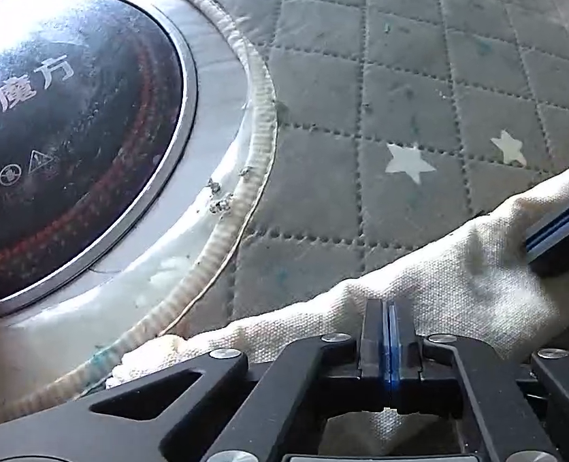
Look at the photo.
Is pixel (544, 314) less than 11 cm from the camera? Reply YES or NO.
NO
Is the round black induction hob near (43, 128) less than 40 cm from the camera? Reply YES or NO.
YES
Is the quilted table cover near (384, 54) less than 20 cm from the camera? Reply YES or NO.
NO
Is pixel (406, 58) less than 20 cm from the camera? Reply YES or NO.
NO
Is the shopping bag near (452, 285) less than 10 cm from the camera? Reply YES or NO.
NO
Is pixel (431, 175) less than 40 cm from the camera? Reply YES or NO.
YES
